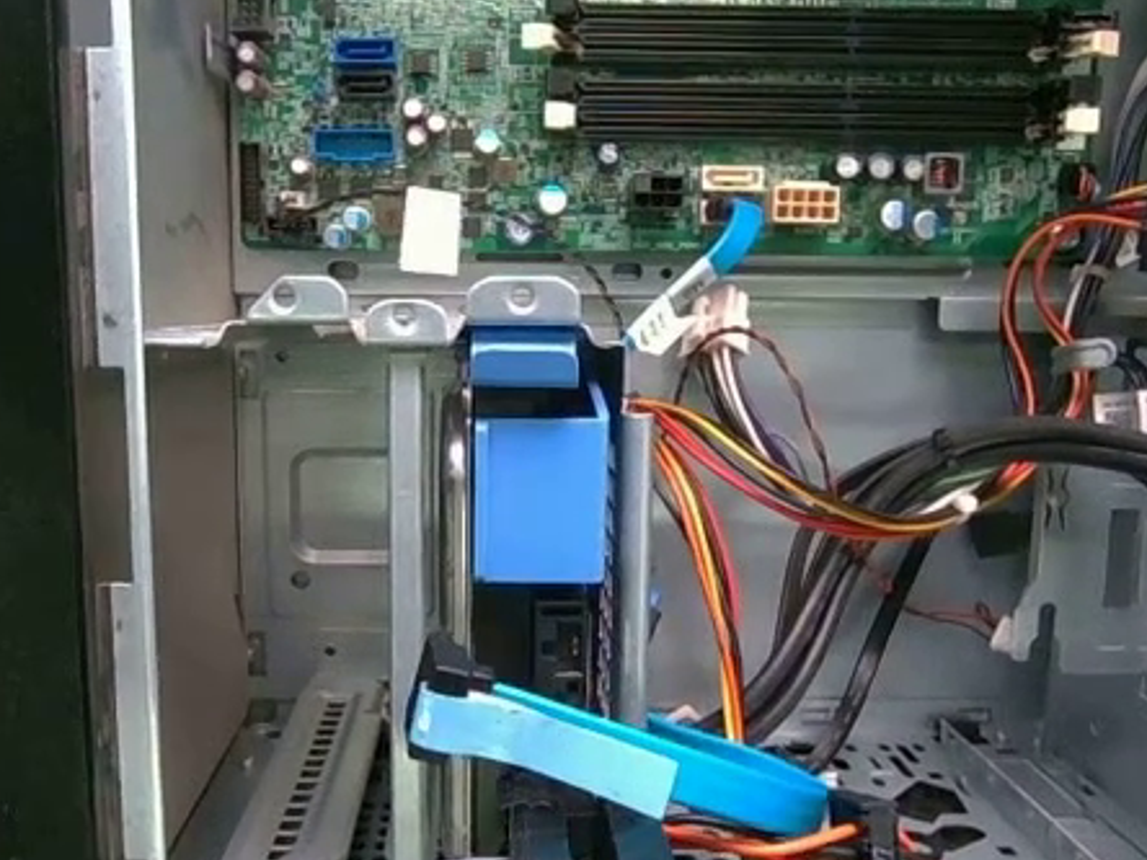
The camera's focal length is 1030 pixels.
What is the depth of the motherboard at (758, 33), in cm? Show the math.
Real span ≈ 24.6 cm
Endpoints: (228, 31), (1109, 35)
Span in the image = sqrt((1109 - 228)^2 + (35 - 31)^2) = 881 px
Depth = focal length * real span / span in the image = 1030 * 24.6 / 881 = 28.8 cm
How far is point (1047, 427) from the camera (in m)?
0.252
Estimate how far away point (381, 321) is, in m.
0.159
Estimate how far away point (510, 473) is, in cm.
16.4
